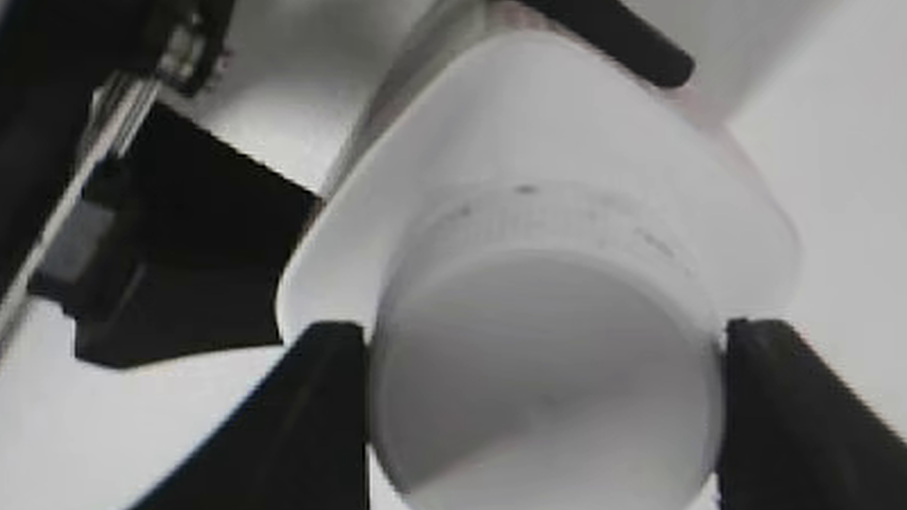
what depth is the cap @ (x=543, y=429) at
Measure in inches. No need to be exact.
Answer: 4
